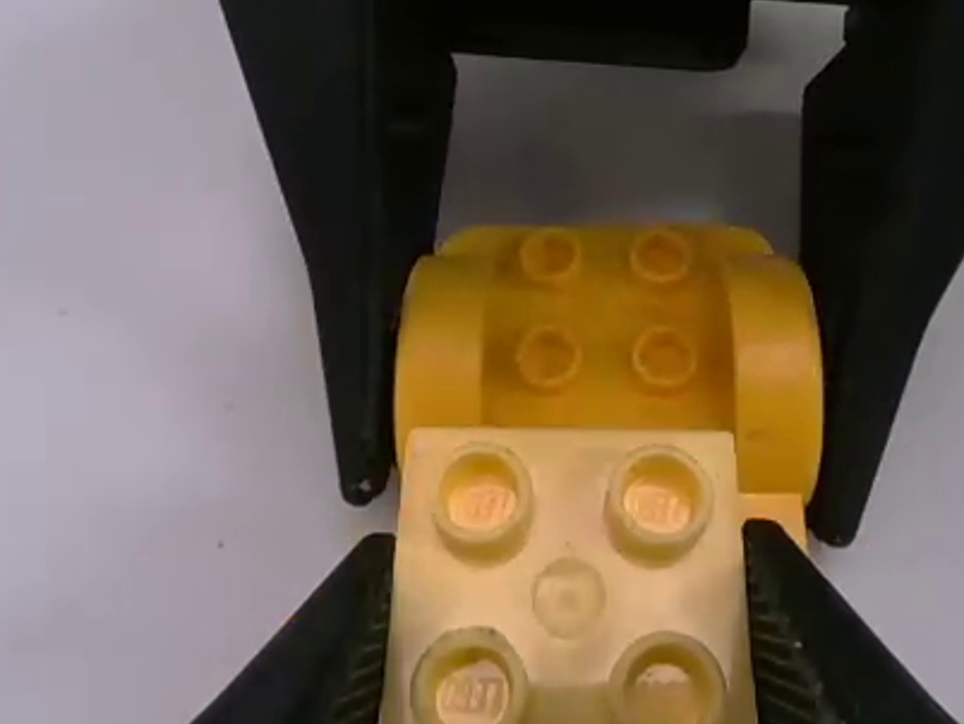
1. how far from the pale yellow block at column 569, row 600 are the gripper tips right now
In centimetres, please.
1.1 cm away.
